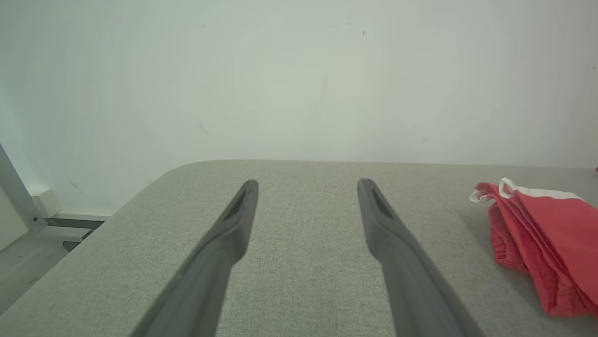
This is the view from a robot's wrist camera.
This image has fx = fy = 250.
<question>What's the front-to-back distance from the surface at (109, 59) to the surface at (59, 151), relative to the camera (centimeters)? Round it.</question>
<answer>11 cm</answer>
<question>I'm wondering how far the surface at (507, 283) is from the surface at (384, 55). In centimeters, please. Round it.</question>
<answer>51 cm</answer>
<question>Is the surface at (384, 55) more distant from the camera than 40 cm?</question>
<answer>yes</answer>
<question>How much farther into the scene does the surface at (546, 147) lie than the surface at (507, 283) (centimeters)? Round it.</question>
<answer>40 cm</answer>
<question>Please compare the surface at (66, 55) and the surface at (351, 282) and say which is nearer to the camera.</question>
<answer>the surface at (351, 282)</answer>
